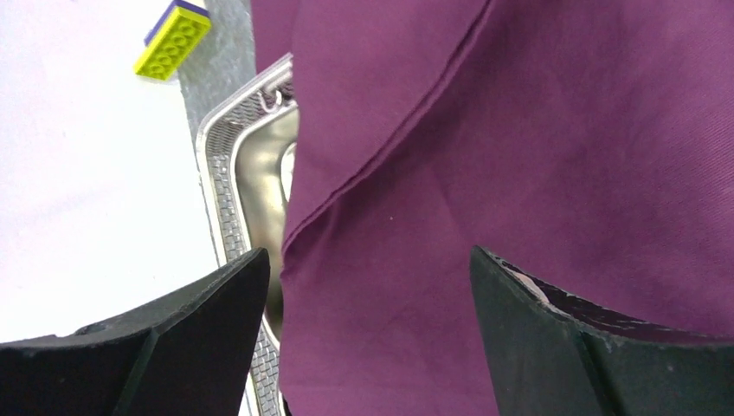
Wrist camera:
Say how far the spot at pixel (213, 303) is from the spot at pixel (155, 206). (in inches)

12.9in

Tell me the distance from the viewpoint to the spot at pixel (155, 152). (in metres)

0.384m

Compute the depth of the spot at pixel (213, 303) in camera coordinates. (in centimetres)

9.6cm

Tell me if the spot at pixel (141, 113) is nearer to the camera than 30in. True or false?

true

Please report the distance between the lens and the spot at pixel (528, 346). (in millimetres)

93mm

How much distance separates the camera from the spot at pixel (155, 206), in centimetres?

37.2cm

